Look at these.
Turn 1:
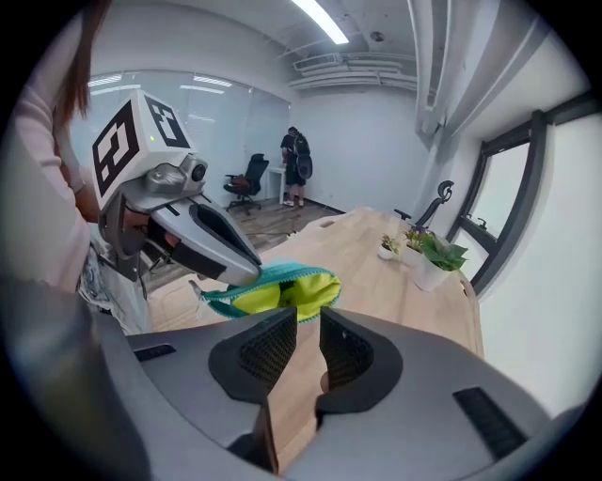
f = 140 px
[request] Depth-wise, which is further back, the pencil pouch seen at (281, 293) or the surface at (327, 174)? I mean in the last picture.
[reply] The surface at (327, 174)
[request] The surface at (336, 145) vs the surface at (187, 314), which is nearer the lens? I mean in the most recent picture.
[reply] The surface at (187, 314)
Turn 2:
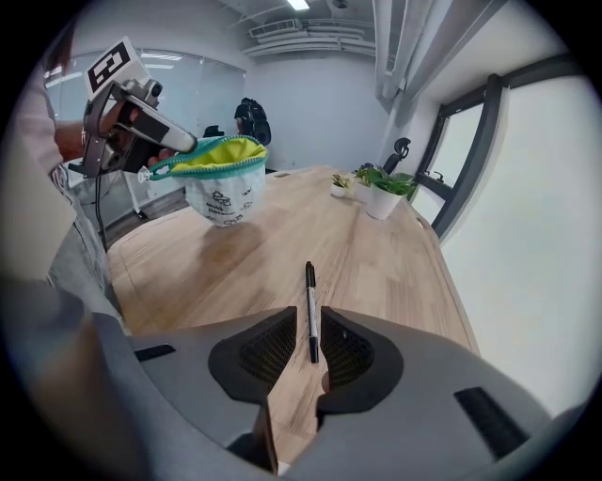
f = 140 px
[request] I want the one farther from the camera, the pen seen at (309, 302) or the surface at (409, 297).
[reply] The surface at (409, 297)
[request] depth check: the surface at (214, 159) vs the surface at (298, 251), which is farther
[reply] The surface at (298, 251)
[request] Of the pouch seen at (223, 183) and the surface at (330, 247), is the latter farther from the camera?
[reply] Yes
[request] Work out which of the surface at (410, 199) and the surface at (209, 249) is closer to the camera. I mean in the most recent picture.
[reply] The surface at (209, 249)
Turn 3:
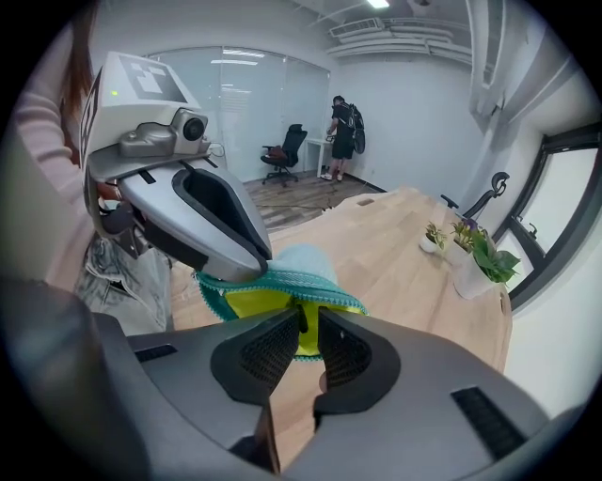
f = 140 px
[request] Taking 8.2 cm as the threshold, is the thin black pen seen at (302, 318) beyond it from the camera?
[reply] Yes
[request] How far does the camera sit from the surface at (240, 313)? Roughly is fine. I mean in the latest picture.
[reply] Approximately 9 cm
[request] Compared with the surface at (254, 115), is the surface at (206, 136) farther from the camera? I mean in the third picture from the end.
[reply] No
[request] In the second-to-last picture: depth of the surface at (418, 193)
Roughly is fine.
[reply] Approximately 137 cm
